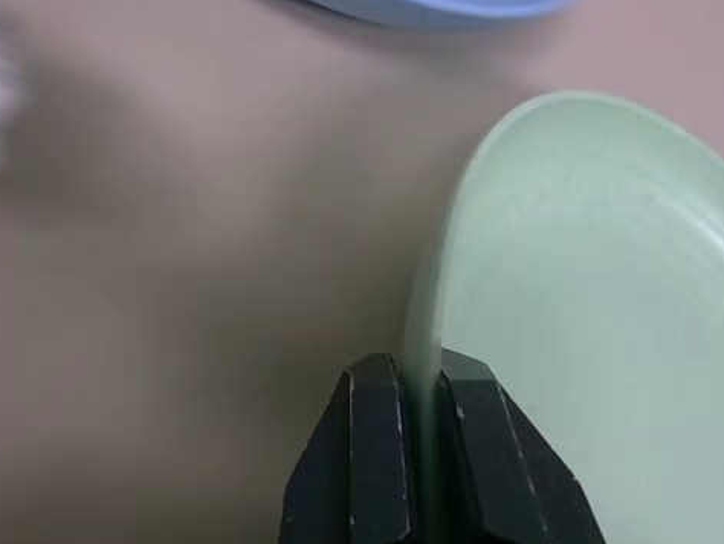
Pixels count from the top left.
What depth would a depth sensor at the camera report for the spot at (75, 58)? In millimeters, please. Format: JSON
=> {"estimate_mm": 123}
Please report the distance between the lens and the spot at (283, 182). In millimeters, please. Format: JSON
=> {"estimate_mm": 144}
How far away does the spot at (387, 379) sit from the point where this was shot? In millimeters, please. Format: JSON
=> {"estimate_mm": 81}
